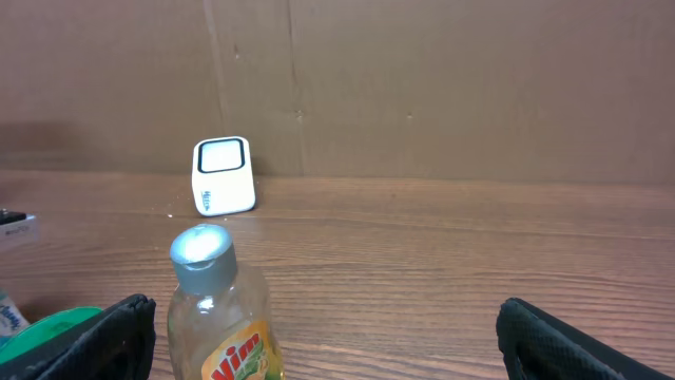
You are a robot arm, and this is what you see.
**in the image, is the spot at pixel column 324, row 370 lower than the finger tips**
Yes.

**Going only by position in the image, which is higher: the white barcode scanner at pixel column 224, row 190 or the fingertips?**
The white barcode scanner at pixel column 224, row 190 is higher in the image.

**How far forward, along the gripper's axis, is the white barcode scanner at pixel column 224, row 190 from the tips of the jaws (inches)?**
To be level with the white barcode scanner at pixel column 224, row 190, the gripper must still advance 15.4 in.

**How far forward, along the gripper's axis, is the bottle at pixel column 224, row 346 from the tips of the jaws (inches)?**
To be level with the bottle at pixel column 224, row 346, the gripper must still advance 2.2 in.

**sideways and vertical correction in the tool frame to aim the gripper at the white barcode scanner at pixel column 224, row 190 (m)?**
The sideways and vertical offset from the gripper's axis to the white barcode scanner at pixel column 224, row 190 is 0.168 m to the left and 0.143 m down.

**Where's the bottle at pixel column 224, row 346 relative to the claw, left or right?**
Relative to my fingers, the bottle at pixel column 224, row 346 is on my left.

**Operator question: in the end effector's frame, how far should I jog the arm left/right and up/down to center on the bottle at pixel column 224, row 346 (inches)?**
Aligning the claw with the bottle at pixel column 224, row 346 in the end effector's frame takes 2.3 in to the left and 3.1 in down.

